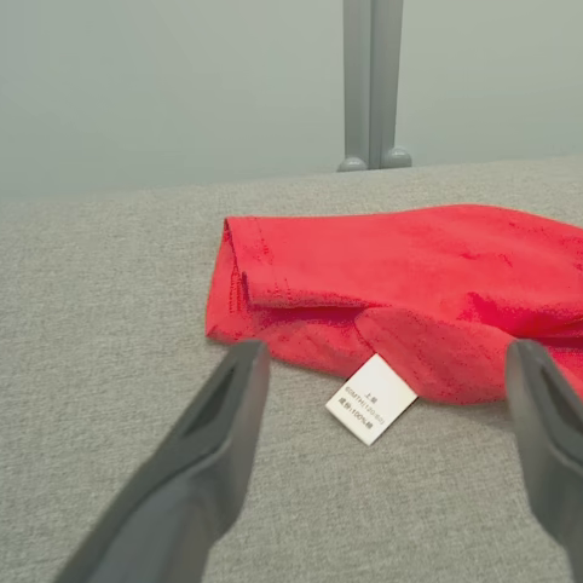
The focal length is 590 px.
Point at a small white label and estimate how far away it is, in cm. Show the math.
Pixel: (371, 399)
Endpoints: (346, 425), (396, 375)
Size in pixels = sqrt((396 - 346)^2 + (425 - 375)^2) = 71 px
True size: about 3.0 cm
Distance from the camera = focal length * true size / size in pixels = 590 * 3.0 / 71 = 24.9 cm
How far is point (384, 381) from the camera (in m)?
0.25
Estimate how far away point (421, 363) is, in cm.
24.8
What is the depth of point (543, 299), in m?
0.27
